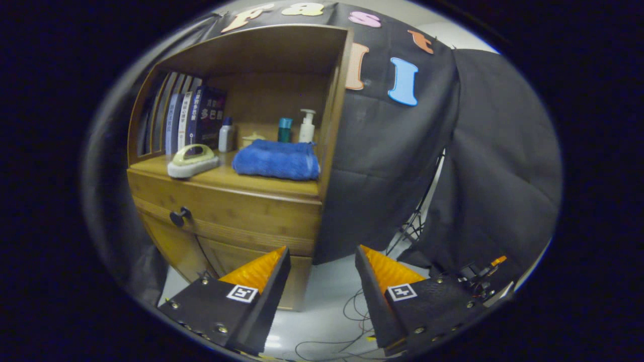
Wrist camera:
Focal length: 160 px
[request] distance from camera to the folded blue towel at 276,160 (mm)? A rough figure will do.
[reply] ~292 millimetres.
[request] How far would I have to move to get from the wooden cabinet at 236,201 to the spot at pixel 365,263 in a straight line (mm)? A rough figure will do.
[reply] ~225 millimetres.
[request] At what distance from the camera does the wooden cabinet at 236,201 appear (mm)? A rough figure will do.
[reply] ~244 millimetres.
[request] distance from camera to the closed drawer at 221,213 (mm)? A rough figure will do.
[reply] ~252 millimetres.
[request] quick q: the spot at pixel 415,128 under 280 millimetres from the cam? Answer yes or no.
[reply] No.
